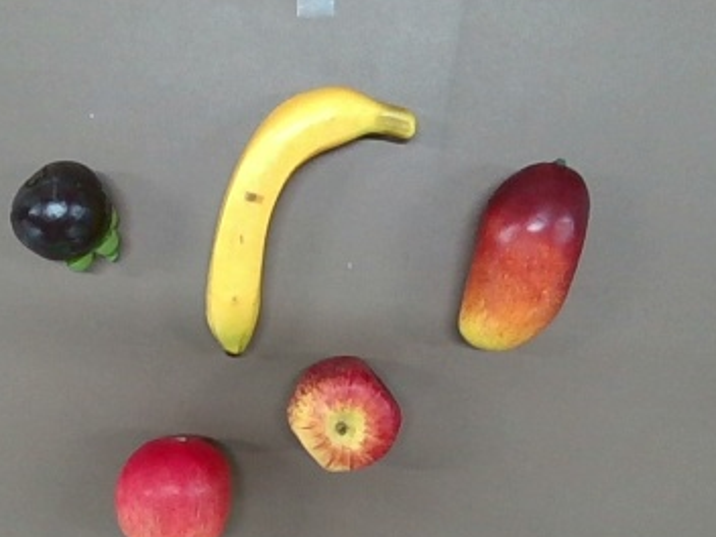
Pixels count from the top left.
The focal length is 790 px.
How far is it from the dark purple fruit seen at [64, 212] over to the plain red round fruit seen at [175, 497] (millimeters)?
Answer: 188
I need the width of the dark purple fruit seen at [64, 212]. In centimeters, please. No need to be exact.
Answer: 6
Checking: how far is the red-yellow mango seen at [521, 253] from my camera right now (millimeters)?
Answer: 459
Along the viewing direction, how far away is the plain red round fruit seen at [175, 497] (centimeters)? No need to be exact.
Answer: 49
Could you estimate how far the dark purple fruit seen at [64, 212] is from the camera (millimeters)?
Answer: 473
